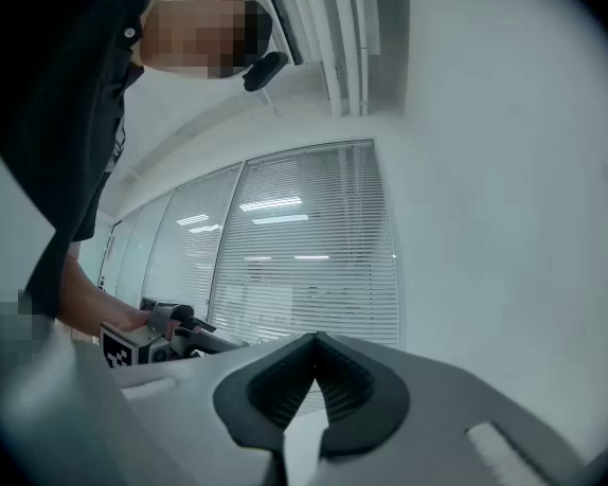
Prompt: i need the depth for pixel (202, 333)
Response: About 17.6 cm.

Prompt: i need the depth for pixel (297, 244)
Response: About 99.3 cm.

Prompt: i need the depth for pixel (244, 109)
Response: About 200.9 cm.

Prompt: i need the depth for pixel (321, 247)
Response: About 93.7 cm.

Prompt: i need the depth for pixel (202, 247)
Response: About 124.6 cm.

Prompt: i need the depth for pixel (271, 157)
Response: About 139.0 cm.

